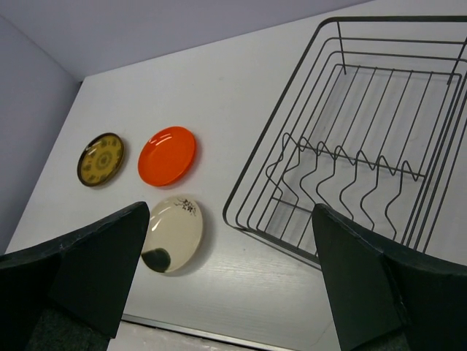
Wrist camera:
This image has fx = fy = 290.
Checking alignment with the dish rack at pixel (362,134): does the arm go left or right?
right
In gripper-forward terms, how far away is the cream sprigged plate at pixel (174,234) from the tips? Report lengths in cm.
approximately 19.1 cm
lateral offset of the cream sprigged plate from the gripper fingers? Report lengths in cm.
12.6 cm to the left
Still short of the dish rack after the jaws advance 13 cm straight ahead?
yes
